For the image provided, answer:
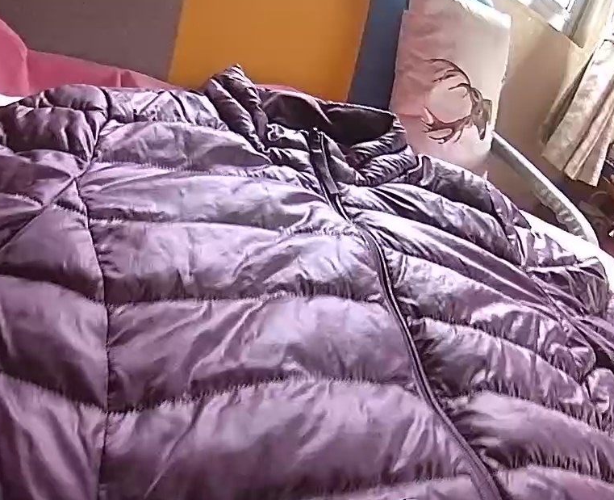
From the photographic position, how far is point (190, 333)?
7.05 inches

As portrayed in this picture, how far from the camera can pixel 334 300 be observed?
224 millimetres

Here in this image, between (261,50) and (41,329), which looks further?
(261,50)

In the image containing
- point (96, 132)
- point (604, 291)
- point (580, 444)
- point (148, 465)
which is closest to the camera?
point (148, 465)

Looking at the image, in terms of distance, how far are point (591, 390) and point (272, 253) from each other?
21.9 cm

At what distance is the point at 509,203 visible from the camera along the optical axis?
43.9cm

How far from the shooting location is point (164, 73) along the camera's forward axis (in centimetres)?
94.2

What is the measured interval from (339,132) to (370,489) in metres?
0.343

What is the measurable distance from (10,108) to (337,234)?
20.7cm

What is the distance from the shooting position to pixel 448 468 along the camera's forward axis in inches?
6.64

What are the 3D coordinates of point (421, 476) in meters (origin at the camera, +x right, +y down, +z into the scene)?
(0.044, 0.076, 0.162)

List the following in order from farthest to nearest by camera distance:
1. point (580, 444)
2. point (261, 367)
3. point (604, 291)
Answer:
point (604, 291), point (580, 444), point (261, 367)

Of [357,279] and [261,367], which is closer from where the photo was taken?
[261,367]

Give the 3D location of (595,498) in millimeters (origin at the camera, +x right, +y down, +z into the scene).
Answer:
(147, 104, 191)

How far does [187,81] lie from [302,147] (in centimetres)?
69.9

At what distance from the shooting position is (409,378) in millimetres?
206

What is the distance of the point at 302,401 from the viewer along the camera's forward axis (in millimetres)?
171

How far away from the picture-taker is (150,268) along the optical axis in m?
0.197

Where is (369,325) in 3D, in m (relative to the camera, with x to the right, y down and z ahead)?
(0.028, 0.032, 0.219)

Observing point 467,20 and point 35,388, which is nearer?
point 35,388

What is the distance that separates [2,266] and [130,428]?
0.089 meters

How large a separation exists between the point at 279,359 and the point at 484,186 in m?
0.321

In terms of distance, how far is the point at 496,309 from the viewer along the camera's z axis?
0.280m
